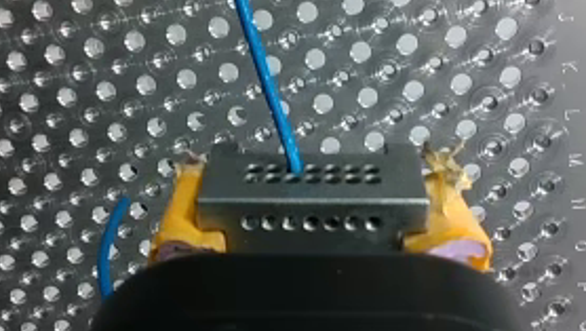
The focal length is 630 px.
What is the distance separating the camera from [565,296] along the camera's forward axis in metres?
0.313

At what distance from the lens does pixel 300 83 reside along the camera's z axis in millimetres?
290

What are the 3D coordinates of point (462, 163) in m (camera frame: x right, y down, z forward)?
(0.081, -0.001, 0.301)

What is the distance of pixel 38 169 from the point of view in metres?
0.321

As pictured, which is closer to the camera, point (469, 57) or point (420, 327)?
point (420, 327)

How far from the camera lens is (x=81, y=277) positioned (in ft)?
1.102

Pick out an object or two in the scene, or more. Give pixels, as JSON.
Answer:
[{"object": "cable", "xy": [249, 17]}]

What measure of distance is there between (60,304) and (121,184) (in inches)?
3.18

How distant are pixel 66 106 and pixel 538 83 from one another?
221 mm

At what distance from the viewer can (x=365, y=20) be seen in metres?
0.280

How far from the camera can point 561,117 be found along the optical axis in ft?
0.942

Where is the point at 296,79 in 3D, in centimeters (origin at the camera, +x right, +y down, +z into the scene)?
(0.1, -3.9, 28.8)

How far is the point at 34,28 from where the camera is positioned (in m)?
0.298

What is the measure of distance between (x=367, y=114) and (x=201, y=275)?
21.3 cm

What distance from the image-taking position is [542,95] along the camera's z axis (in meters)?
0.286

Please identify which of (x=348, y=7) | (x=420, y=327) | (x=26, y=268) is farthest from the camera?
(x=26, y=268)

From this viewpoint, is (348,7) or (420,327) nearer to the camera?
(420,327)

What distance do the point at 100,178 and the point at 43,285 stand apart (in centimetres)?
7.3
